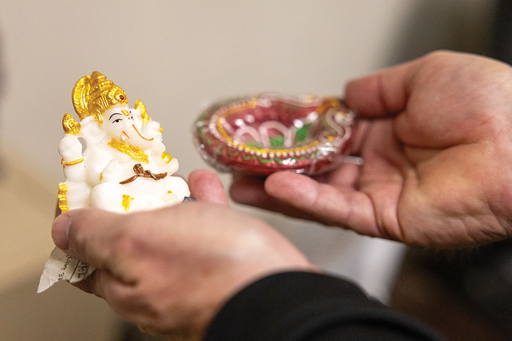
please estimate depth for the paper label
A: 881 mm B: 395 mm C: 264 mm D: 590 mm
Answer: C: 264 mm
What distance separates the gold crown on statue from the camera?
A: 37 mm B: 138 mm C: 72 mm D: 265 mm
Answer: D: 265 mm
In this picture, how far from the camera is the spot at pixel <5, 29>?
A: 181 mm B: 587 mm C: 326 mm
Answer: C: 326 mm
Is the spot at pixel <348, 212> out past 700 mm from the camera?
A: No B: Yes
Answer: A: No
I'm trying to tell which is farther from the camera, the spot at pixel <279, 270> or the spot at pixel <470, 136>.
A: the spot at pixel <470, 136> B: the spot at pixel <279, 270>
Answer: A: the spot at pixel <470, 136>
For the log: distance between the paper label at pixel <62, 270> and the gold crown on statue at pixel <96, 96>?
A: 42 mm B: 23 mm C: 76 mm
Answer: C: 76 mm
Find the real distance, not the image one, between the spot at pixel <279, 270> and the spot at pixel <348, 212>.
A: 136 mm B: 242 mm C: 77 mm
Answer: A: 136 mm
